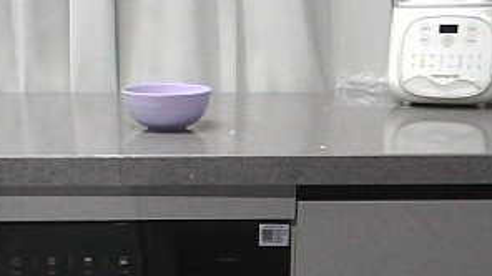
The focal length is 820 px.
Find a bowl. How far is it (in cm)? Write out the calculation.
Position in the image: (167, 105)
Opposite edges: (127, 108), (206, 108)
Span in pixels = 206 − 127 = 79 px
Real span ≈ 11.4 cm
Depth = focal length × real span ÷ span in pixels = 820 × 11.4 ÷ 79 = 118.3 cm
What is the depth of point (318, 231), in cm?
108.1
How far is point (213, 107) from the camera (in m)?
1.432
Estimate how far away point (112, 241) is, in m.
1.086
